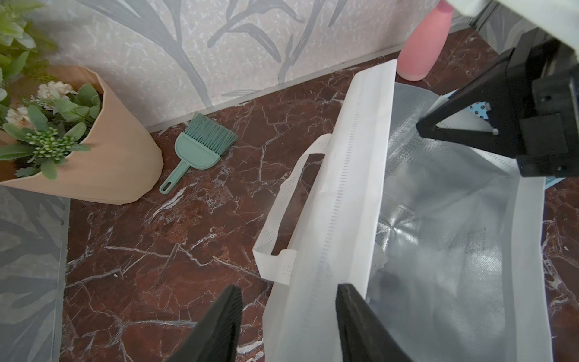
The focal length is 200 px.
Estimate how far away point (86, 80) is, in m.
0.352
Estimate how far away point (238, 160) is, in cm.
46.4
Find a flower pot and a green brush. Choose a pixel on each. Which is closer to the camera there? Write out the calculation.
Flower pot: at (111, 174), depth: about 33.8 cm
Green brush: at (206, 140), depth: about 47.7 cm
Compare the depths: 33.8 < 47.7
Closer: flower pot
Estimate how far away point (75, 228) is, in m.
0.428
